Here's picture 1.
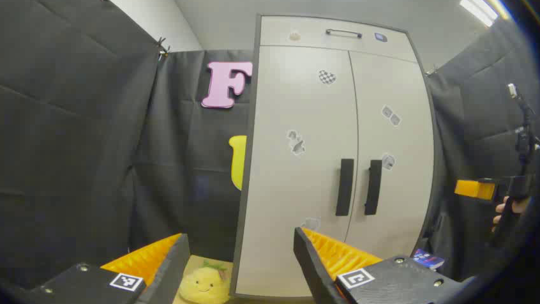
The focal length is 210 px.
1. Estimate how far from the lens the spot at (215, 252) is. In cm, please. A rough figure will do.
About 91 cm.
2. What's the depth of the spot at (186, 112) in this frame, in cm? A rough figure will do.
About 104 cm.
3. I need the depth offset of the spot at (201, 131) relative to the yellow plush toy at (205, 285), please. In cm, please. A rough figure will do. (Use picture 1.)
About 55 cm.
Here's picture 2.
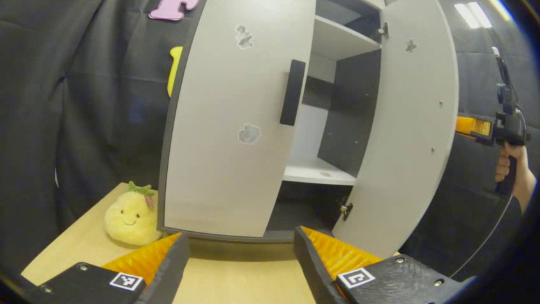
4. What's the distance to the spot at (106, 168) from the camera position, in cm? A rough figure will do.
About 74 cm.
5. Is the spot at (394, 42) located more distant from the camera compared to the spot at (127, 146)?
No.
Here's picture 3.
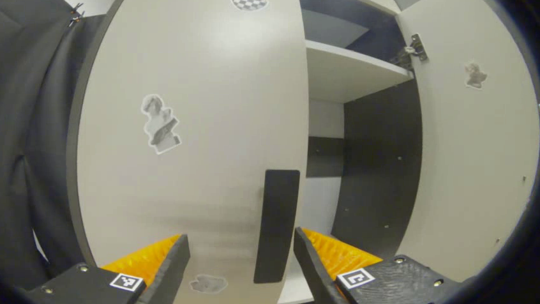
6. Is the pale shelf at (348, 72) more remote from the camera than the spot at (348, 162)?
No.
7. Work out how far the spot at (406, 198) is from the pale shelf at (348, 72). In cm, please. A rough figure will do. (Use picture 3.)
About 29 cm.
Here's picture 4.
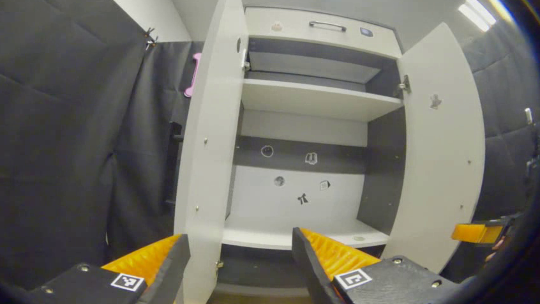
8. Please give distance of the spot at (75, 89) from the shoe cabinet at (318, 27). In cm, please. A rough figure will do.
About 119 cm.
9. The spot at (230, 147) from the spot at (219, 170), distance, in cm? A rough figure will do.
About 8 cm.
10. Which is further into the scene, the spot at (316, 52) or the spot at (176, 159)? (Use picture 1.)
The spot at (176, 159).
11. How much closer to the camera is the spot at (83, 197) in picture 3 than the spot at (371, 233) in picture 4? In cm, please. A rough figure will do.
42 cm.
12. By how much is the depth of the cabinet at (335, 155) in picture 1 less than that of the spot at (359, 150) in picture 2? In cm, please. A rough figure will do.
12 cm.
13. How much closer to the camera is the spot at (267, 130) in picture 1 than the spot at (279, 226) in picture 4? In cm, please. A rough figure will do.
18 cm.
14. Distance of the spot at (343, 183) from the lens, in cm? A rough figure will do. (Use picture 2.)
About 55 cm.
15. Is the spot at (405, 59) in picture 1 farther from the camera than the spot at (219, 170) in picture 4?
Yes.
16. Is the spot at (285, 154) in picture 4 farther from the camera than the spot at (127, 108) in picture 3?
Yes.
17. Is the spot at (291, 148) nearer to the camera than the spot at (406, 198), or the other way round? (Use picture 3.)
The spot at (291, 148).
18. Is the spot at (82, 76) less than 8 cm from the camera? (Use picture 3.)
No.
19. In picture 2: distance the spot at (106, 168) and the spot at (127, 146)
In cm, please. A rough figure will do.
About 17 cm.
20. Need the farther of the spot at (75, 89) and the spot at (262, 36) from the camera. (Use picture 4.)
The spot at (75, 89).
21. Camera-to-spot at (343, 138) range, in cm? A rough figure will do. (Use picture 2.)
About 66 cm.
